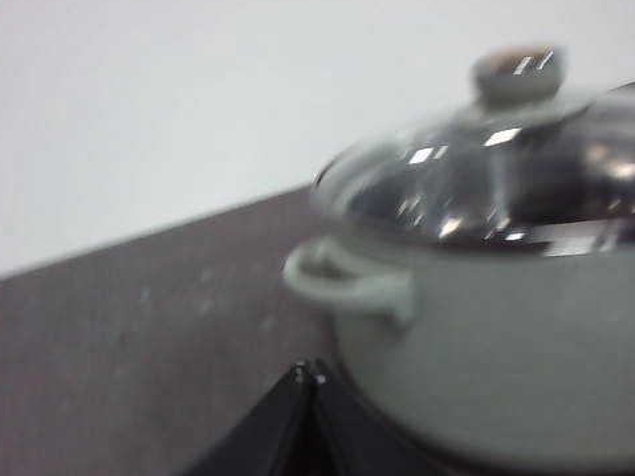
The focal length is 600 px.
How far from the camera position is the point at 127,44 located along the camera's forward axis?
2.352 ft

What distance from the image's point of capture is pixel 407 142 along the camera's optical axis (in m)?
0.42

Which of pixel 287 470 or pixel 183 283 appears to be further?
pixel 183 283

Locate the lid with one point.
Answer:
(524,157)

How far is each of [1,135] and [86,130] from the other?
0.305 feet

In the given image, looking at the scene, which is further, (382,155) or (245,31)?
(245,31)

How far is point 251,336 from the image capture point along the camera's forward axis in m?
0.49

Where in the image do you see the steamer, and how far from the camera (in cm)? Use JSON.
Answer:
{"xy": [511, 338], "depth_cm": 25.0}

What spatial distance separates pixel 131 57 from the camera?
72.4 centimetres

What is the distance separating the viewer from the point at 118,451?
0.38 meters

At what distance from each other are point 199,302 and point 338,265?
0.29 meters

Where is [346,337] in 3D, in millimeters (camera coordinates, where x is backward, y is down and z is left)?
(-334, 56, -16)

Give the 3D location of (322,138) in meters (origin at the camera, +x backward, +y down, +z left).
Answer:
(-0.847, -0.139, -0.007)

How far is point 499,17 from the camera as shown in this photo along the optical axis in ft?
2.87

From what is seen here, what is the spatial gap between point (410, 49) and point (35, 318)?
0.59 metres

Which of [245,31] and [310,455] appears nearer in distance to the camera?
[310,455]

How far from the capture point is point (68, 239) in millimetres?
770

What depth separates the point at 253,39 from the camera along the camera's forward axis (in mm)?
766

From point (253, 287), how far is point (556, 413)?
355 mm
